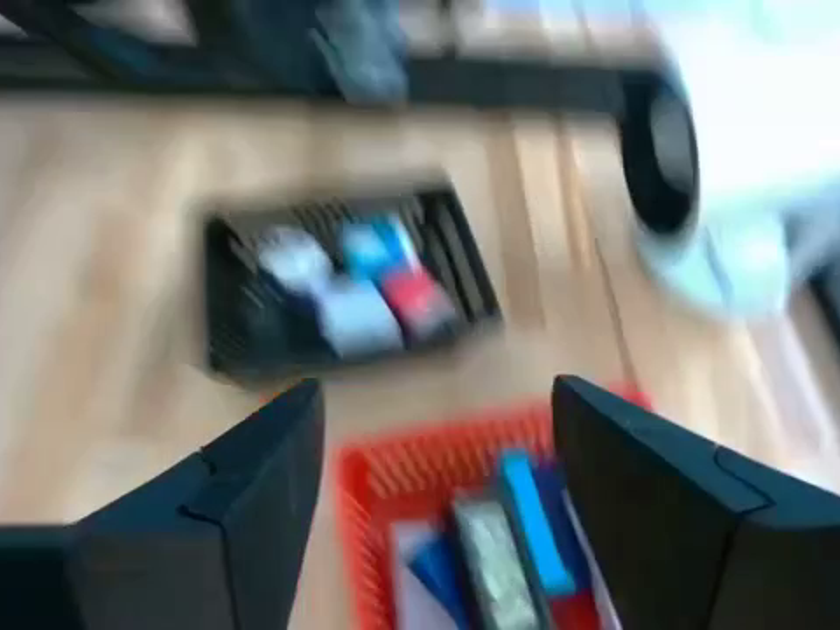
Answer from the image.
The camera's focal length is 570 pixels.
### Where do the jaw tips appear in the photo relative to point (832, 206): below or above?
below

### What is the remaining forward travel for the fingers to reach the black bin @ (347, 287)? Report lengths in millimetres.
219 mm

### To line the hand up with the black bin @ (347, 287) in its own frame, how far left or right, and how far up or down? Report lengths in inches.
left 1.5 in; down 1.9 in

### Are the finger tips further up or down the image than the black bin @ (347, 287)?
down

